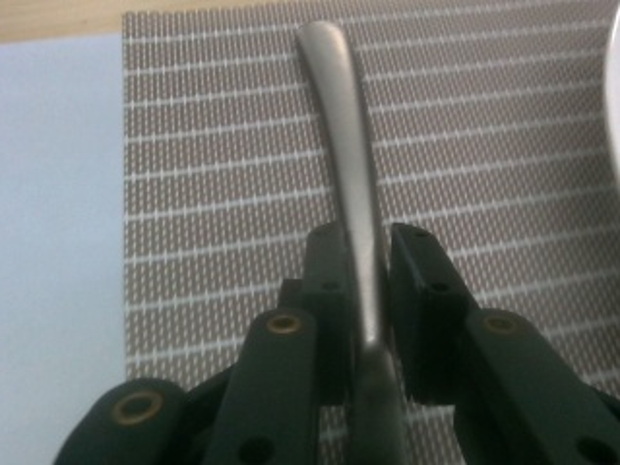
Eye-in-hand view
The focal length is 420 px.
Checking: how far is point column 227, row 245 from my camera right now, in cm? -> 11.7 cm
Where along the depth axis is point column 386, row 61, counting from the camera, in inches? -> 5.5 in
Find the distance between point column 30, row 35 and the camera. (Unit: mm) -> 155 mm
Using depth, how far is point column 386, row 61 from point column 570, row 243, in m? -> 0.081 m
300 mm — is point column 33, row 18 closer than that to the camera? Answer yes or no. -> yes
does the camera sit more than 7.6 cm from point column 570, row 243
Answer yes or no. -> yes
